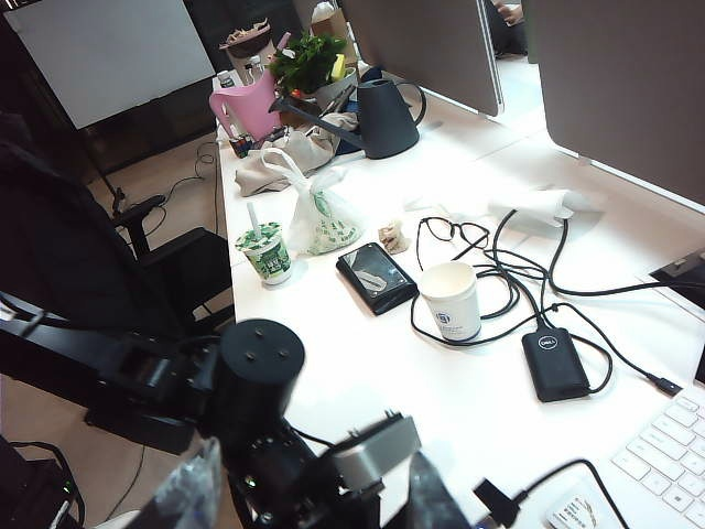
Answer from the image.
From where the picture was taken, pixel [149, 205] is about 2.059 meters away.
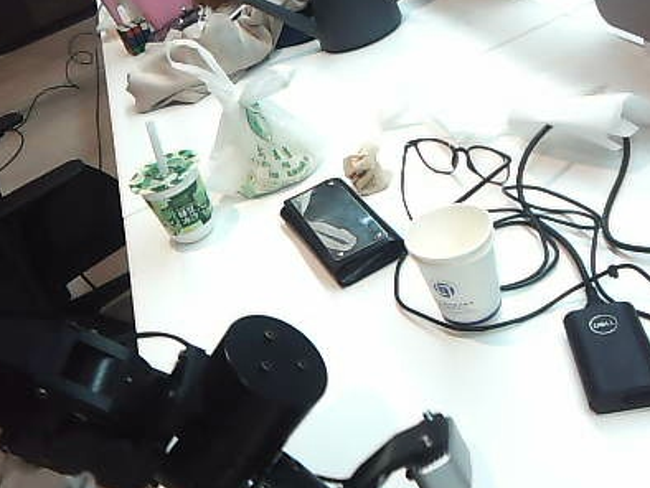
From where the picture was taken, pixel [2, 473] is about 1.874 meters away.
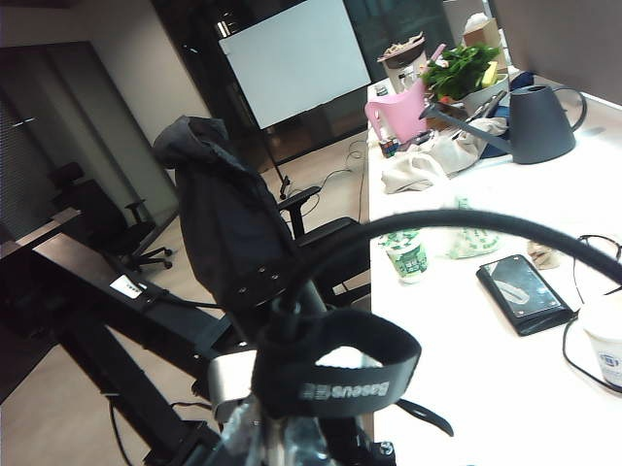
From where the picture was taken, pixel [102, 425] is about 2.362 meters away.
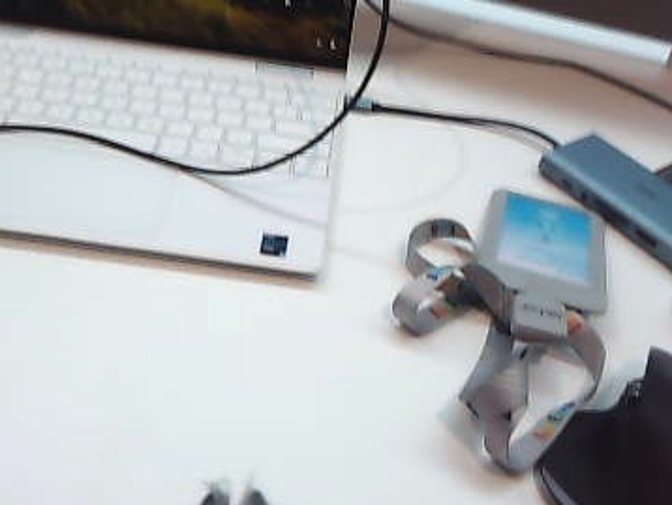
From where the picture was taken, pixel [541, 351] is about 0.420 meters away.
